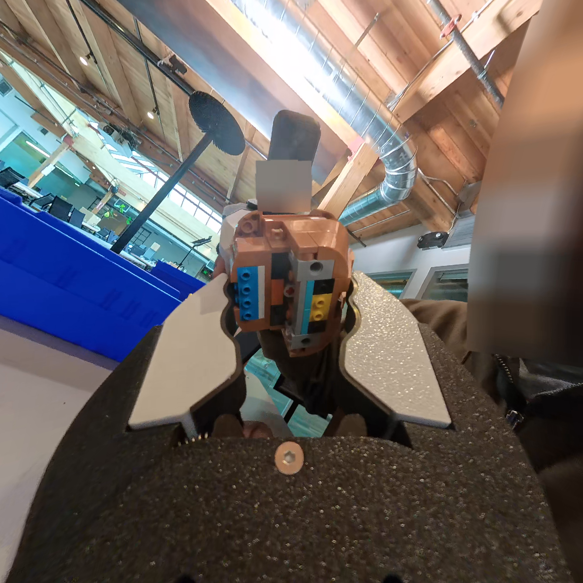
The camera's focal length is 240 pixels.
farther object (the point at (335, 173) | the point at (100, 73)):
The point at (100, 73)
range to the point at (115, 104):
16.2 feet
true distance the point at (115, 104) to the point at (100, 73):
2.1 feet
